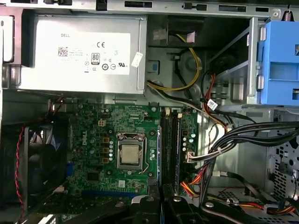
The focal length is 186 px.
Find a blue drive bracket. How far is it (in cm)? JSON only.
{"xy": [282, 60], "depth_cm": 17.6}
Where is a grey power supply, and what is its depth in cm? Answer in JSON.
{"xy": [84, 52], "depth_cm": 19.0}
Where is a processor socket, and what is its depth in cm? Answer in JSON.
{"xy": [130, 156], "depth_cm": 32.8}
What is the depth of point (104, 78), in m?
0.19
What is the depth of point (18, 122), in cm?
20.7
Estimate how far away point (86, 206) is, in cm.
28.6
